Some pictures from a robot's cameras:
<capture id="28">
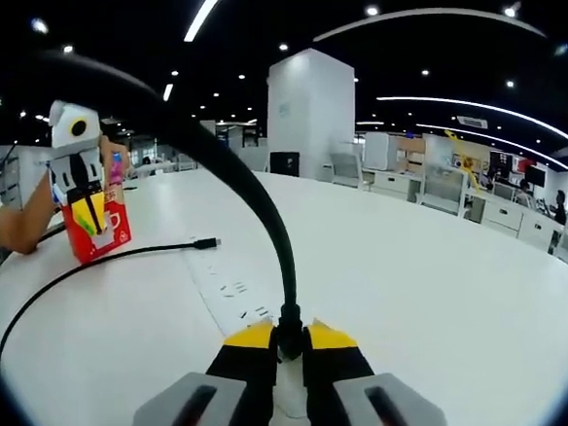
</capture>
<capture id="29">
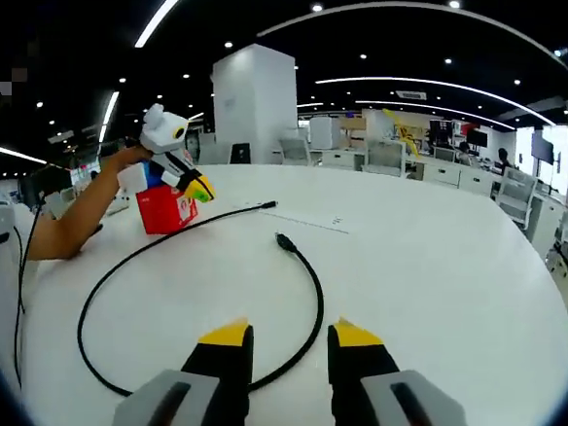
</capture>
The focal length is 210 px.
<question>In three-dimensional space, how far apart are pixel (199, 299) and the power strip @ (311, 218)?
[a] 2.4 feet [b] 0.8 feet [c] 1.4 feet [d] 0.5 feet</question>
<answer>b</answer>
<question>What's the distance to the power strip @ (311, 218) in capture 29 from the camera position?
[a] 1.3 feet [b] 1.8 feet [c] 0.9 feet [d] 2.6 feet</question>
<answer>a</answer>
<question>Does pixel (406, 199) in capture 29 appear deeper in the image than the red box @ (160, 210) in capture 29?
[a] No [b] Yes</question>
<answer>b</answer>
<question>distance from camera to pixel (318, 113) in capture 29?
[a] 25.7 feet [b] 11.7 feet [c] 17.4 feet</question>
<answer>c</answer>
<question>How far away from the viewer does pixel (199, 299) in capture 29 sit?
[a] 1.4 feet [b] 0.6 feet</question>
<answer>b</answer>
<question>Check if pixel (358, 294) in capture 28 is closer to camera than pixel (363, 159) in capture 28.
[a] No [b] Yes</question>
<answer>b</answer>
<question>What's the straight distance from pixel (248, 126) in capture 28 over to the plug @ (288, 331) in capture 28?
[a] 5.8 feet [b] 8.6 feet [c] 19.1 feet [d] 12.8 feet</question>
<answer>c</answer>
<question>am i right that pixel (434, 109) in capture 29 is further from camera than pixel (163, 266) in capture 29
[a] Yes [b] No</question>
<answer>a</answer>
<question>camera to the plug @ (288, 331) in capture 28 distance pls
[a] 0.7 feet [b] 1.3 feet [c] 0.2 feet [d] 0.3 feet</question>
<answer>d</answer>
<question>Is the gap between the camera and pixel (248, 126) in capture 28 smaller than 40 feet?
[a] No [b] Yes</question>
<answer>b</answer>
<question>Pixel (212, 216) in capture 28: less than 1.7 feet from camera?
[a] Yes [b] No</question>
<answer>a</answer>
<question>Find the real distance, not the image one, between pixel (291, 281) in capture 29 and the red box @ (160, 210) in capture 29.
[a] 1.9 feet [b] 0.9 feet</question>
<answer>b</answer>
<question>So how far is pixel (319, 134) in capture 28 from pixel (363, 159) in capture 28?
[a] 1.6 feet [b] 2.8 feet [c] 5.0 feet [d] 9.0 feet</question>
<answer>b</answer>
